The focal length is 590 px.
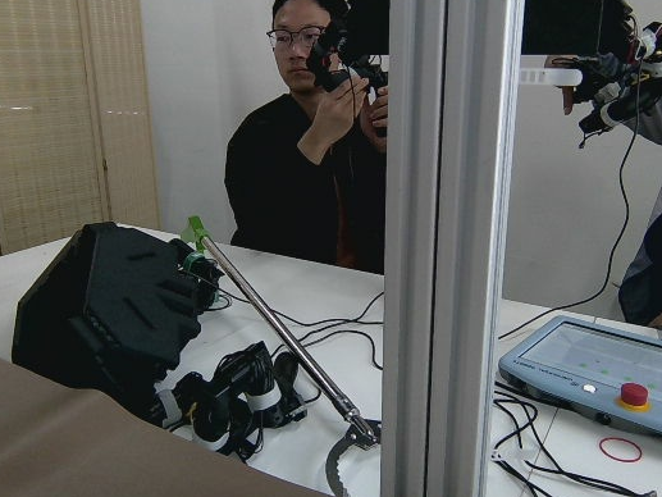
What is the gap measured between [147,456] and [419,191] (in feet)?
1.128

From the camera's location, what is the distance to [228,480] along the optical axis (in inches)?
18.69

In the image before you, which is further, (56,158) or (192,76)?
(192,76)

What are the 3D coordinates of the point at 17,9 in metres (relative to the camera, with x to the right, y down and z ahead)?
(-0.981, -0.747, 1.833)

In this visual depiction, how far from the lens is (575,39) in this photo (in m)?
0.815

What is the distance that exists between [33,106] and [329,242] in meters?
1.201

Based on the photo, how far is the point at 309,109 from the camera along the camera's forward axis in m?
1.354

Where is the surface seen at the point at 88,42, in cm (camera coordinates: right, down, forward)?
(-84.5, -71.8, 205.2)

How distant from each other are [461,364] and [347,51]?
0.809m

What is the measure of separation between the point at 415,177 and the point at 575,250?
2.011 metres

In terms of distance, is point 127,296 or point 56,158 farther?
point 56,158

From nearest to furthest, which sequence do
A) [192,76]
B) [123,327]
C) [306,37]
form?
1. [123,327]
2. [306,37]
3. [192,76]

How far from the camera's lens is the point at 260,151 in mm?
1385

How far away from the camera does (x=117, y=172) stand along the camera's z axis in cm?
226.5

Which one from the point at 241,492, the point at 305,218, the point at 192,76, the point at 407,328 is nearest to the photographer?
the point at 407,328

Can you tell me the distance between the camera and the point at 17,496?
46.4 cm

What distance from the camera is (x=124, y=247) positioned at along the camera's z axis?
818mm

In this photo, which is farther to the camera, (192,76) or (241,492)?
(192,76)

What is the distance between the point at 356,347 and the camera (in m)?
0.909

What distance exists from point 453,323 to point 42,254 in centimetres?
122.8

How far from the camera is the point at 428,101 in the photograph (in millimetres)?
301

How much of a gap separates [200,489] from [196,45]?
2.674 meters

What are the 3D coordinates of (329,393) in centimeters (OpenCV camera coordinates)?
(-0.1, 17.8, 73.3)
